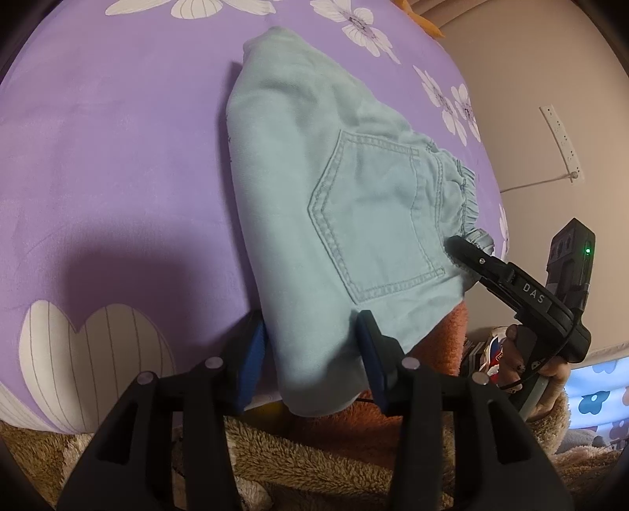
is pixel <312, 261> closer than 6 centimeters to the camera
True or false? False.
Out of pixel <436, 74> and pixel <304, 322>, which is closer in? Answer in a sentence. That would be pixel <304, 322>.
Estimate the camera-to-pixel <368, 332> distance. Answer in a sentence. It's 9.7 centimeters away.
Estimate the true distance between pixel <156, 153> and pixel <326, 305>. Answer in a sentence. It comes to 11.2 centimeters.
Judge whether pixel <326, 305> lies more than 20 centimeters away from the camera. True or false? False.
